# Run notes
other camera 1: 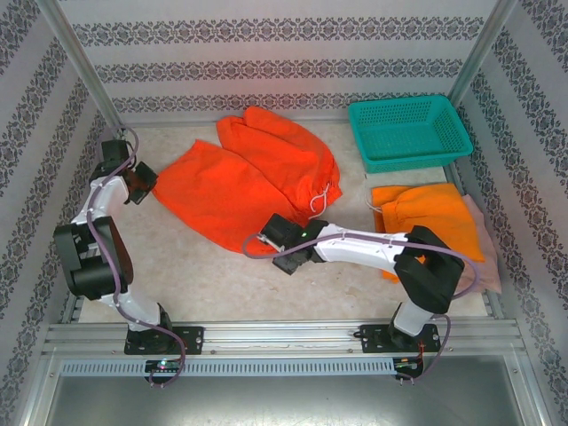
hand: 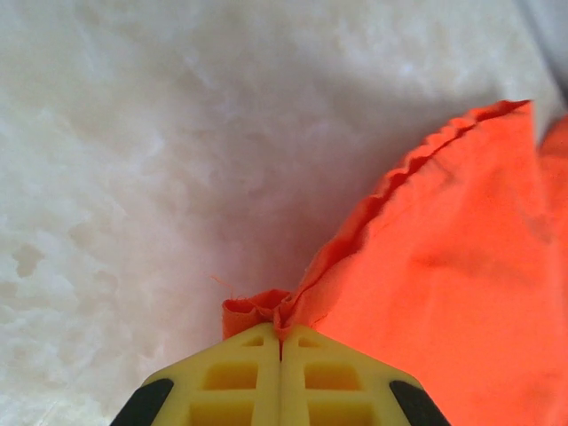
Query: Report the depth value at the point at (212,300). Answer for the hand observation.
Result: Around 7.6 in
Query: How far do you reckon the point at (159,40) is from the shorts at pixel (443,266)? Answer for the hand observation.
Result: Around 8.9 in
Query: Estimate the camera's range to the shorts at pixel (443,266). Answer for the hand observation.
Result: Around 9.6 in
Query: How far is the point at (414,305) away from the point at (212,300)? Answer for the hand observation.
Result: Around 5.3 in
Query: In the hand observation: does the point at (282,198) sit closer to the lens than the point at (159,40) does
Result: No
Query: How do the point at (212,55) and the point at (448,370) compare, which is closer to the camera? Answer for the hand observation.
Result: The point at (212,55)
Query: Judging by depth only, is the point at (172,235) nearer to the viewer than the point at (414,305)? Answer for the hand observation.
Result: Yes
